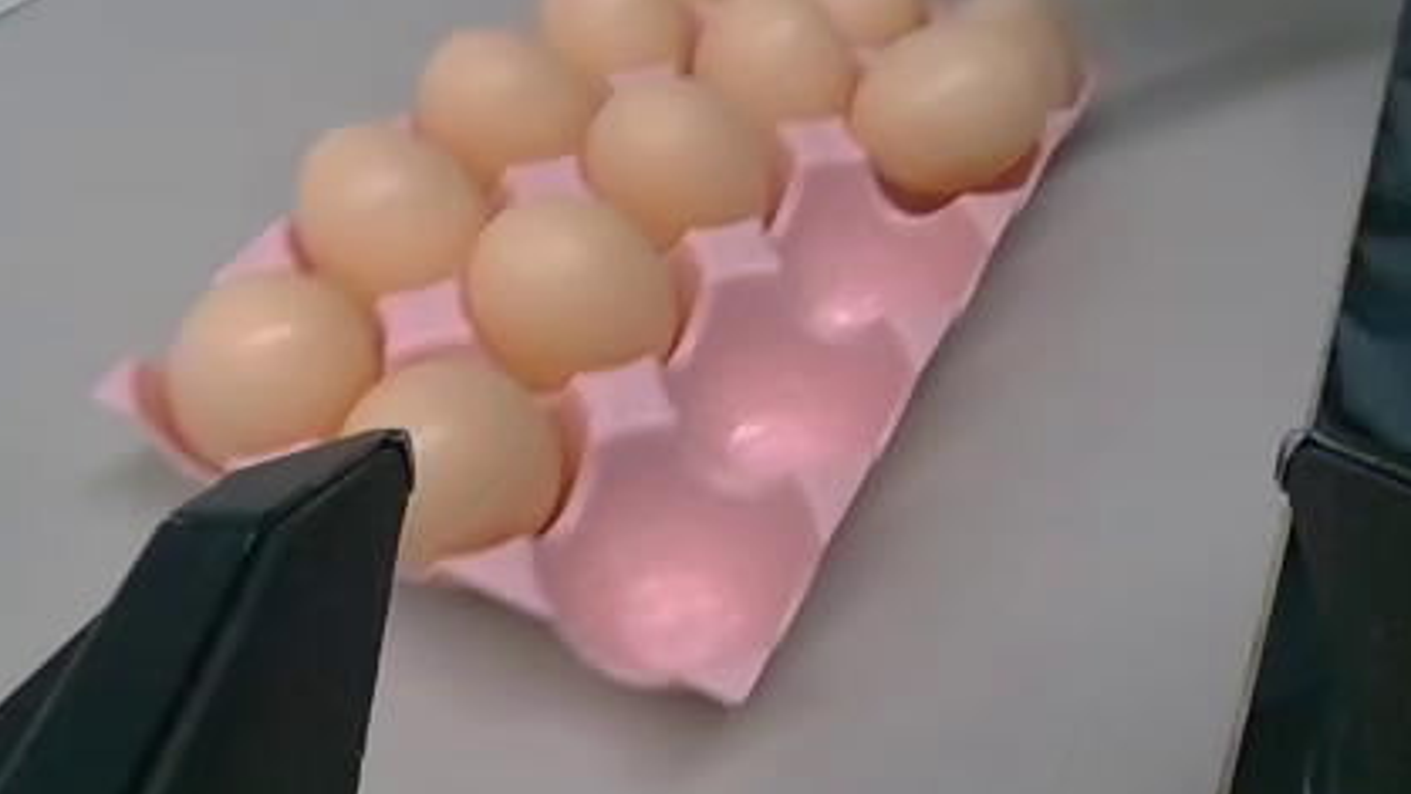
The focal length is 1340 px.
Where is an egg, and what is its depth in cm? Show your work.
Pixel: (275, 349)
Endpoints: (167, 388), (372, 334)
Size in pixels = sqrt((372 - 167)**2 + (388 - 334)**2) = 212 px
Physical size ~ 3.7 cm
Distance = focal length * physical size / size in pixels = 1340 * 3.7 / 212 = 23.4 cm
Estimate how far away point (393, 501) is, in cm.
10.0
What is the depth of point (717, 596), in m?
0.23
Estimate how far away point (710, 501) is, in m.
0.24
